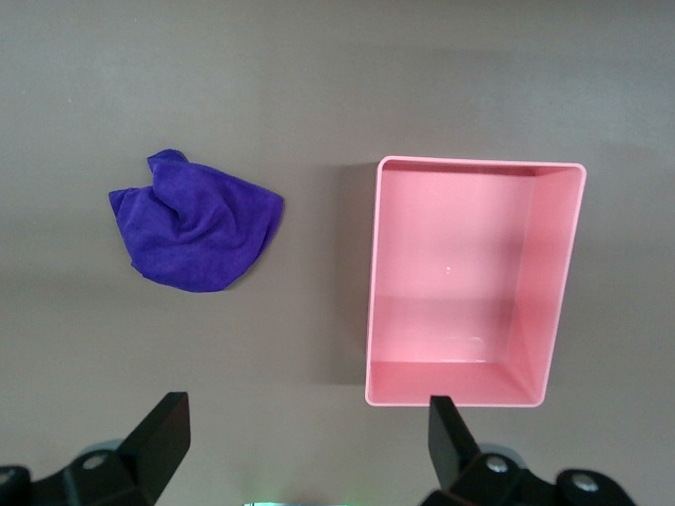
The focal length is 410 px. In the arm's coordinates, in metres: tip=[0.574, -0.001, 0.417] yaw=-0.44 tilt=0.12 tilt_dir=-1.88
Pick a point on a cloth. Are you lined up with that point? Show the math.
Cloth: at (197, 227)
Where the gripper would land: (324, 227)
Gap right in the picture ≈ -0.164 m
Gap up in the picture ≈ 0.009 m
Picture right, in the arm's axes = (cos(yaw), sin(yaw)) = (cos(-0.44), sin(-0.44)) = (0.905, -0.426)
Picture up, in the arm's axes = (-sin(yaw), cos(yaw)) = (0.426, 0.905)
Move = gap right * picture right + gap up * picture up = -0.164 * (0.905, -0.426) + 0.009 * (0.426, 0.905) = (-0.145, 0.078) m
New position = tip + move = (0.574, -0.001) + (-0.145, 0.078) = (0.429, 0.077) m
Distance to move = sqrt((-0.145)^2 + 0.078^2) = 0.165 m
Lined up (within 0.02 m)? 0.165 >= 0.02, so no
